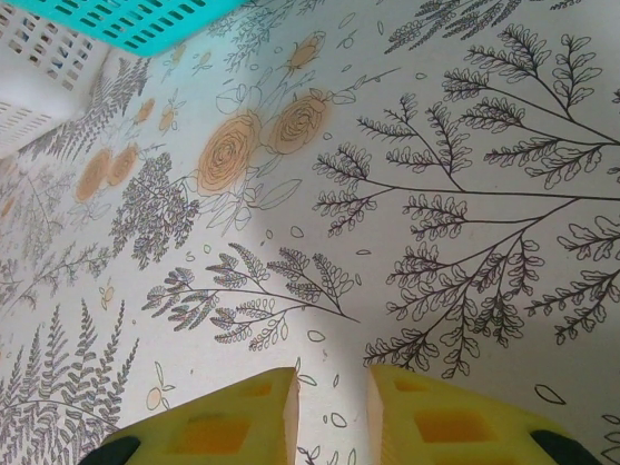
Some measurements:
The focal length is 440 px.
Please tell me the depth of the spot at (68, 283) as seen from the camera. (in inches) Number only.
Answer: 9.9
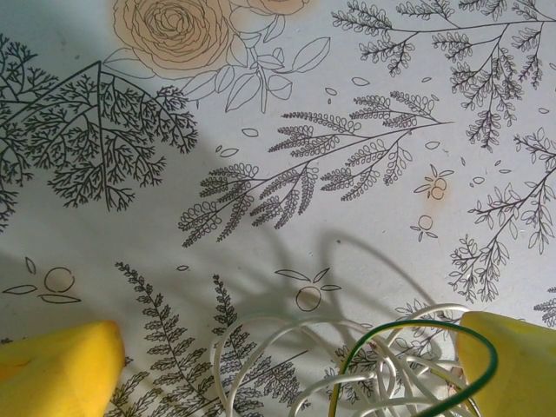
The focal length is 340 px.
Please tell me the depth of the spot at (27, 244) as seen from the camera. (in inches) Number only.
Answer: 3.7
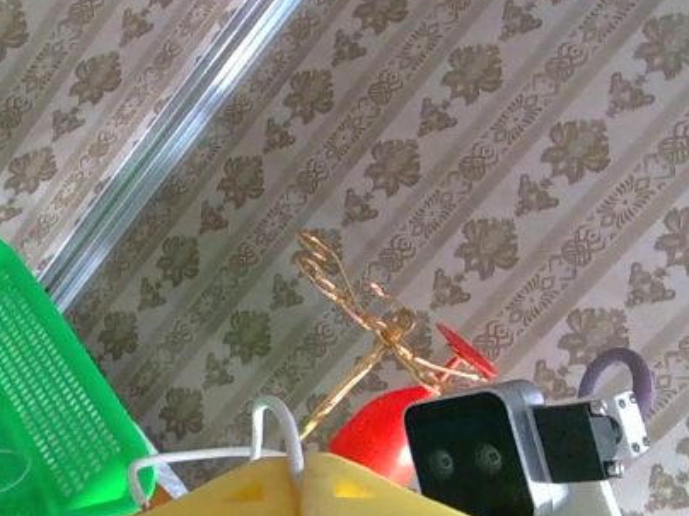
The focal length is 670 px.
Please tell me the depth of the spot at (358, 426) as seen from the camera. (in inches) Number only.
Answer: 26.2
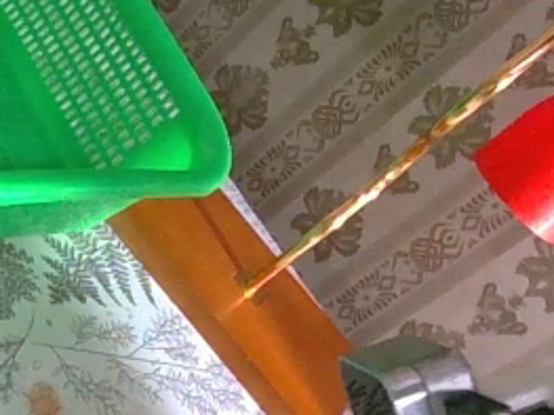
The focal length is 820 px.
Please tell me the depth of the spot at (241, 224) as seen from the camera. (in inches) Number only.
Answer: 24.2
